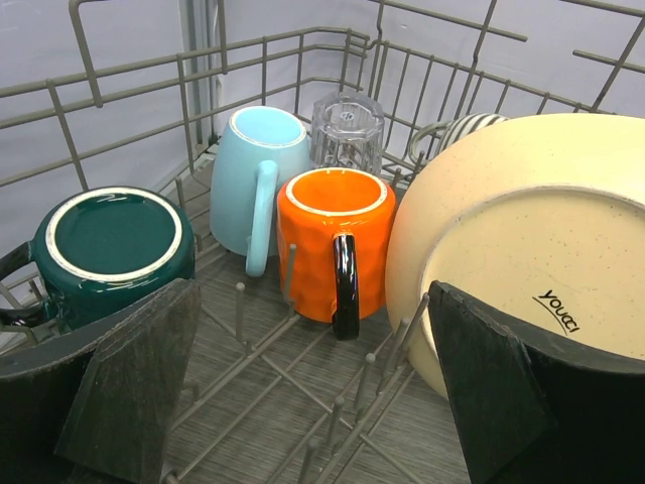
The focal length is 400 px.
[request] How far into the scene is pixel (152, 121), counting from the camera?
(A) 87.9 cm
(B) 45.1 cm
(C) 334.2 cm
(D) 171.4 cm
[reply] (B)
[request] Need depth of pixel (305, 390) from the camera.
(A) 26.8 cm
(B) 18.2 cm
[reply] (A)
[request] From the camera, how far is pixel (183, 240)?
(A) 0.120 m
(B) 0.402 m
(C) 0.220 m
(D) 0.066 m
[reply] (C)
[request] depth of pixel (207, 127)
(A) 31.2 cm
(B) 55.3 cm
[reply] (B)
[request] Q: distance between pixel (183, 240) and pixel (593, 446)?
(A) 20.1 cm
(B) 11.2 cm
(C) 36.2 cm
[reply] (A)
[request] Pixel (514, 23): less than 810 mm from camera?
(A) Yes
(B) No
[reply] (A)
